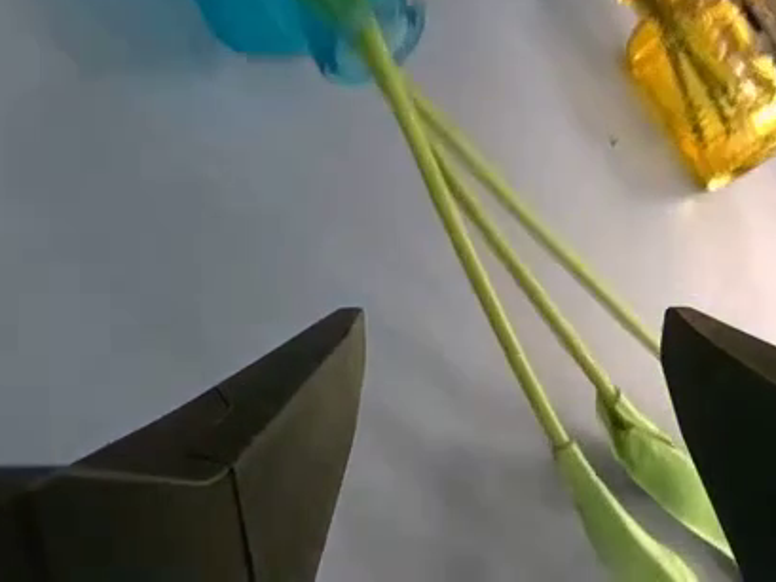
Question: Which direction, left or right, would you tug the green leaf at (x=623, y=556) to get it nearer the middle of the image?
Answer: Left

Question: Does dragging the green leaf at (x=623, y=556) leftward take it away from the middle of the image?
Answer: No

